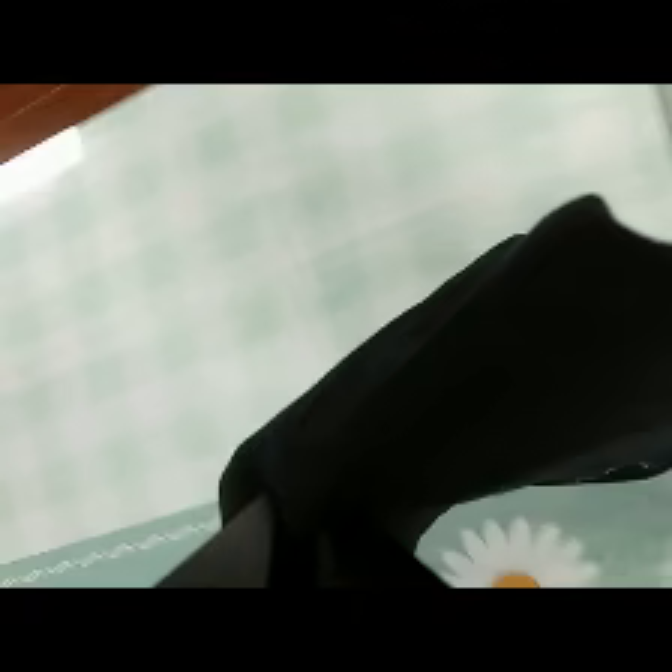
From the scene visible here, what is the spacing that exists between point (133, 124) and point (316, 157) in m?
0.185

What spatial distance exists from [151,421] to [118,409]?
3.6 centimetres

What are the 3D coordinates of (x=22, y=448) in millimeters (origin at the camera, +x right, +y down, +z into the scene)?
(-265, 74, 678)

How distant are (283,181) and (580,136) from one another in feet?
0.759

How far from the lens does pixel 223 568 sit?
5.40 inches

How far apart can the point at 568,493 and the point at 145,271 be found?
1.321 ft

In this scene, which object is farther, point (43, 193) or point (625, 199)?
point (43, 193)

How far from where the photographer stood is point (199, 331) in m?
0.610

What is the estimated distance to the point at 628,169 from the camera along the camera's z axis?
19.21 inches

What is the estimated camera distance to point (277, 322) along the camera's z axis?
1.914ft

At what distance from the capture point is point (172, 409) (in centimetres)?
62.1

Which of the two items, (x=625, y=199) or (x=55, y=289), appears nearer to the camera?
(x=625, y=199)

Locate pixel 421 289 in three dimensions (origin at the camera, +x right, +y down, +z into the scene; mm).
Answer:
(102, -66, 540)

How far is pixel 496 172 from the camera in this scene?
0.520 metres

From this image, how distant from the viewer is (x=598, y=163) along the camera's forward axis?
0.495 metres

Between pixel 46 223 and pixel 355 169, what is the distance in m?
0.311

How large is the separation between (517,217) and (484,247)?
1.24 inches

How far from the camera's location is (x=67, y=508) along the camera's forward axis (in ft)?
2.166

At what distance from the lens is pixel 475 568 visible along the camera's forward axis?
1.721ft

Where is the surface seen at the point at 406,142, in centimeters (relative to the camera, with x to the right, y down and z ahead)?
(9.1, -18.3, 54.4)
